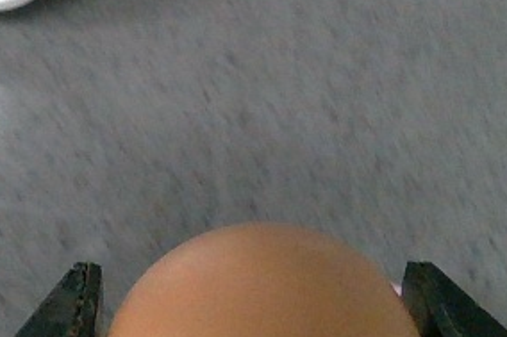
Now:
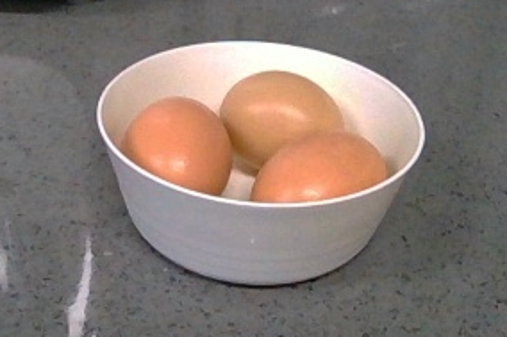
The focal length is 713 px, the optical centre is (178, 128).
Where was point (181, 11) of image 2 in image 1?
[226, 12]
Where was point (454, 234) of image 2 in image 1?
out of view
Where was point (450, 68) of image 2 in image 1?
out of view
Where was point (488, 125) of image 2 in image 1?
out of view
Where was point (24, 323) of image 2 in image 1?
out of view
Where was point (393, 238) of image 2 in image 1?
out of view
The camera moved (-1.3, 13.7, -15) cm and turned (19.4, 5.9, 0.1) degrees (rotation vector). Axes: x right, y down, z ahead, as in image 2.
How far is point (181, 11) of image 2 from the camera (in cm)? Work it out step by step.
Match in image 1: (226, 12)
Lens distortion: small
Without the rotation = (226, 12) rotated by (-19.4, -5.9, -0.1) degrees = (152, 256)
Shift in y = 256 - 11 = 245 px
Pixels from centre = 256 - 128 = 128 px
Depth = (focal length · move down - pixels from centre · move ahead) / shift = (713 · 13.7 - 128 · (-15)) / 245 = (9768.1 - (-1920)) / 245 = 11688.1 / 245 = 47.7 cm
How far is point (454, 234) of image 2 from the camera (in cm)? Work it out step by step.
Match in image 1: out of view, so can't triangulate
Estimated depth ≈ 28.1 cm
